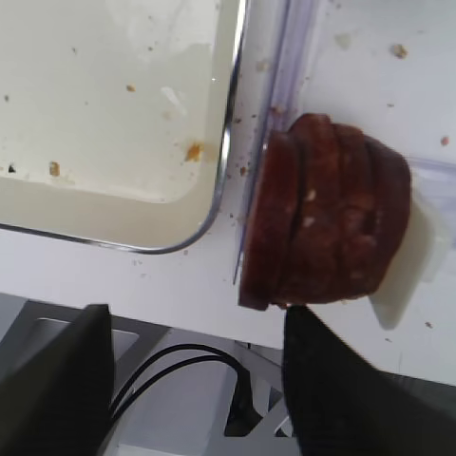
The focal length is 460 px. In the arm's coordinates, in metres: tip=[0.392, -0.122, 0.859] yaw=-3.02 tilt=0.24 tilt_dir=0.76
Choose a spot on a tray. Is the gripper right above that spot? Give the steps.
Tray: pixel (73, 121)
Going straight down, the gripper lands at: (239, 187)
Offset right in the image ≈ -0.068 m
Offset up in the image ≈ 0.025 m
Image right, in the arm's axes = (cos(yaw), sin(yaw)) = (cos(-3.02), sin(-3.02)) = (-0.993, -0.121)
Image up, in the arm's axes = (-sin(yaw), cos(yaw)) = (0.121, -0.993)
Move = offset right · image right + offset up · image up = -0.068 · (-0.993, -0.121) + 0.025 · (0.121, -0.993) = (0.071, -0.017) m
Target = tip + move = (0.392, -0.122) + (0.071, -0.017) = (0.463, -0.139) m
Length of the move = √(0.071² + (-0.017)²) = 0.073 m
Lined up (within 0.02 m)? 0.073 ≥ 0.02, so no
